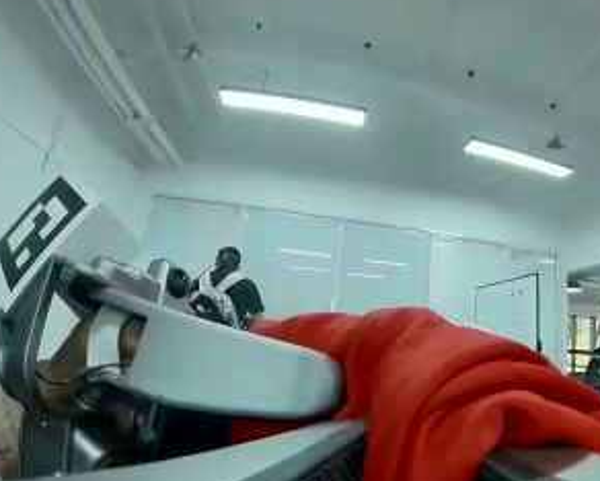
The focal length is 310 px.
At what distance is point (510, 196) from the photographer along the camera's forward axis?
374.8 cm

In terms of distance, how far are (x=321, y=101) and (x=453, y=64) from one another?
151.1cm

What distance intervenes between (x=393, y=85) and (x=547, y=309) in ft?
12.02

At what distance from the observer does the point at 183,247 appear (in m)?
3.70

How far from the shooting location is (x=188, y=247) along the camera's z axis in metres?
3.70

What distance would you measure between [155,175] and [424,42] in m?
3.41

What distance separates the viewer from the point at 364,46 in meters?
2.87

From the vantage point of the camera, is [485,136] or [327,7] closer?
[327,7]

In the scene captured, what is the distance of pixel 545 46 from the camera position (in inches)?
82.09

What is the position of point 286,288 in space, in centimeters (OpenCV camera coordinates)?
(-15.9, 54.0, 355.4)

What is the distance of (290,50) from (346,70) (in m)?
0.62

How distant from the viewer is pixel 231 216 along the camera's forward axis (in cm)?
377.5

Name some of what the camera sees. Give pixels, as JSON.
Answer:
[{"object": "red cloth", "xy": [426, 414]}]

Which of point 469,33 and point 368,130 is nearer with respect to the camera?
point 469,33

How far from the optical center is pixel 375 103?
11.138 feet

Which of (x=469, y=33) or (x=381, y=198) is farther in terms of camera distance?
(x=381, y=198)

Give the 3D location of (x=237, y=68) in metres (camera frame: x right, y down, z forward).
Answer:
(-0.780, -1.912, 3.425)

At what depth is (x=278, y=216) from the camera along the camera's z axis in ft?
12.33
